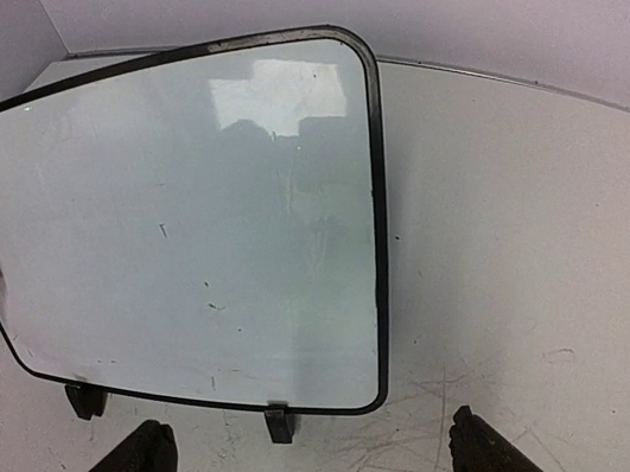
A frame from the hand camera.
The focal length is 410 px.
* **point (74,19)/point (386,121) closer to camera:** Point (386,121)
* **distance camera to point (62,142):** 7.2 in
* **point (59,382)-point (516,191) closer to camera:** Point (59,382)
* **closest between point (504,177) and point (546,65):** Point (504,177)
